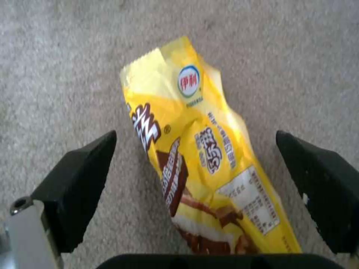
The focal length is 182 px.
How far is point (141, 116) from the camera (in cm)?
11.0
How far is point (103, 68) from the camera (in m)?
0.155
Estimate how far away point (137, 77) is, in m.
0.114
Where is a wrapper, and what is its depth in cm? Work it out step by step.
Position in the image: (204, 157)
Opposite edges: (161, 181), (250, 139)
Size in pixels = √((250 − 161)² + (181 − 139)²) = 98 px
Real size ≈ 6.8 cm
Distance = focal length × real size / size in pixels = 182 × 6.8 / 98 = 12.6 cm
